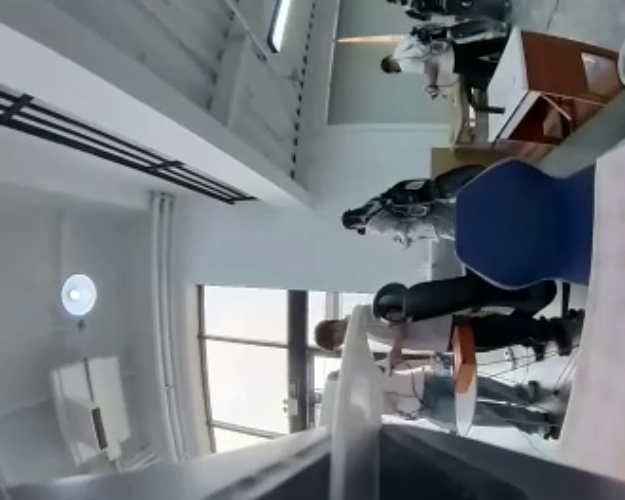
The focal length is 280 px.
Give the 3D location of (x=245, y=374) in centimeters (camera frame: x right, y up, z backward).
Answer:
(-115.4, -199.2, -449.3)

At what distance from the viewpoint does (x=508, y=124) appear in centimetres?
132.4

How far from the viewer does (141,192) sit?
13.280ft

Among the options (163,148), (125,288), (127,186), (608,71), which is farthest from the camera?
(125,288)

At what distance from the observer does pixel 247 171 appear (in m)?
2.52

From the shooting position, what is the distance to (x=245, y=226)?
427.5 centimetres

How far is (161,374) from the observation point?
4055 mm

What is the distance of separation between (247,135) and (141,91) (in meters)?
1.51

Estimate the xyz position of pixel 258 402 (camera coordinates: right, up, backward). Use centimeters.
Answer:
(-96.8, -247.2, -440.9)

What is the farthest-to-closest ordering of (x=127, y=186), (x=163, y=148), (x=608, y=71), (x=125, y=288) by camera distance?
1. (x=125, y=288)
2. (x=127, y=186)
3. (x=163, y=148)
4. (x=608, y=71)

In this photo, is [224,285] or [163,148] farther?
[224,285]

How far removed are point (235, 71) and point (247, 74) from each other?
0.54m

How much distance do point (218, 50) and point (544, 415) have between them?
374.9cm

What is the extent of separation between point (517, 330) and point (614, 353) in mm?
1344

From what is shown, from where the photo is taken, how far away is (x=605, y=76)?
902mm

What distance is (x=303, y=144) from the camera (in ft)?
13.38

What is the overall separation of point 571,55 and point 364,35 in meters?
4.09

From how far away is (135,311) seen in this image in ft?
14.49

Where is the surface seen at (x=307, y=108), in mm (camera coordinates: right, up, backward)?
(-123, 2075, -4112)

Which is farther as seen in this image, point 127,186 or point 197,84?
point 127,186

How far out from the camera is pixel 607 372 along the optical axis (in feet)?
0.87

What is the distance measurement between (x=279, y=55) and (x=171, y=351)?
440.7 centimetres

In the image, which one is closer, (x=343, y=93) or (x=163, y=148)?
(x=163, y=148)
